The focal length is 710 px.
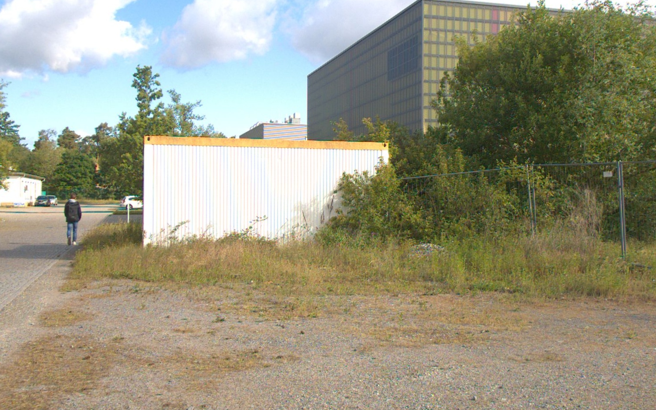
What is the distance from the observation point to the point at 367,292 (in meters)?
11.1

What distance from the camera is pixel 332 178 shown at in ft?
58.9

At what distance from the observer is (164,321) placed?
8621 millimetres

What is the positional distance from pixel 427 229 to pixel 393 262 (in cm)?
229

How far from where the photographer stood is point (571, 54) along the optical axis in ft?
64.4

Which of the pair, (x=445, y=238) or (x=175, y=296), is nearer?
(x=175, y=296)

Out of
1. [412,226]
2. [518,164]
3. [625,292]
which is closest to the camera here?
[625,292]

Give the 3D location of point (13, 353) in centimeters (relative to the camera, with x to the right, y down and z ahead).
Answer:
(-301, 135, 689)

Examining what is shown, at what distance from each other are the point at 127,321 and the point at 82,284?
4.05 meters

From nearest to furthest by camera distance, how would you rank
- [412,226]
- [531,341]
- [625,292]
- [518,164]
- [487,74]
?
1. [531,341]
2. [625,292]
3. [412,226]
4. [518,164]
5. [487,74]

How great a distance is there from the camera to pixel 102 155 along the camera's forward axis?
7011 centimetres

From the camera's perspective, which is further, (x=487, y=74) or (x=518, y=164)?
(x=487, y=74)

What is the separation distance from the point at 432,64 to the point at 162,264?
23042 millimetres

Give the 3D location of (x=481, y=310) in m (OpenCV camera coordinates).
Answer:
(2.00, 1.31, 9.29)

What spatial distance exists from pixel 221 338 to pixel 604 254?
952 centimetres

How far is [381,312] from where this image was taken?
923cm

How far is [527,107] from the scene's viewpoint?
19.2m

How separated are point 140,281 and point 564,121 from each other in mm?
11325

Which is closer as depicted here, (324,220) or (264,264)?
(264,264)

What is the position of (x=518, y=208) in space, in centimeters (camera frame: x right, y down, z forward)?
(460, 9, 1724)

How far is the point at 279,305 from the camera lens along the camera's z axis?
1001 cm

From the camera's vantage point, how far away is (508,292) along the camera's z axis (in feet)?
35.6

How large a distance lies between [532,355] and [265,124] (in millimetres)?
69343
